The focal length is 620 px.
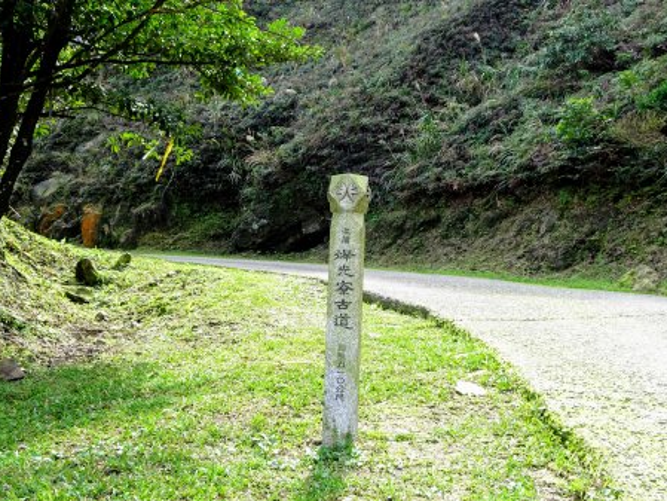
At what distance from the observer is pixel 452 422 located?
388 centimetres

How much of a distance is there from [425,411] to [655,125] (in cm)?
953

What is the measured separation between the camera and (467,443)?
354cm

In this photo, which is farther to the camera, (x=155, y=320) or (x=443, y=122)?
(x=443, y=122)

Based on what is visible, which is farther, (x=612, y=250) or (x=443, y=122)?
(x=443, y=122)

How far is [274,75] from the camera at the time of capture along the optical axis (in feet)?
92.6

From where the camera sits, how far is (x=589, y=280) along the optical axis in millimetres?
11002

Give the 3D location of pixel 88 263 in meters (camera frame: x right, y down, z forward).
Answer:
(-3.87, 0.21, 9.98)

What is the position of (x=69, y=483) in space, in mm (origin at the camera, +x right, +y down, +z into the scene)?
(-1381, 1221, 3309)

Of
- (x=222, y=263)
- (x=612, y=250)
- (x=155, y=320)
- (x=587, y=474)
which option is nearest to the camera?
(x=587, y=474)

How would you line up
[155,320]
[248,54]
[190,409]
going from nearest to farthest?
[190,409]
[248,54]
[155,320]

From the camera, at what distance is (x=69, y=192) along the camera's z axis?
26.1 m

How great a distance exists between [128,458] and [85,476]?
264 mm

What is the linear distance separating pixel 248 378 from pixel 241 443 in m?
1.43

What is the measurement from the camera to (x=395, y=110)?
65.6ft

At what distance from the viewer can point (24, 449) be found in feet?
12.8

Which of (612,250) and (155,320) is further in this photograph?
(612,250)

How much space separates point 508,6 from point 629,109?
10692 mm

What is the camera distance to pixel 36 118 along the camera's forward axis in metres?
6.84

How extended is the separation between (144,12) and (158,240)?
17606mm

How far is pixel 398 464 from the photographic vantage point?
3.34m

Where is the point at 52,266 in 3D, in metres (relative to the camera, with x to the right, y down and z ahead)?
(-4.35, 0.25, 9.82)

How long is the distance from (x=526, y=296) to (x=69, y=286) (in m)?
6.69
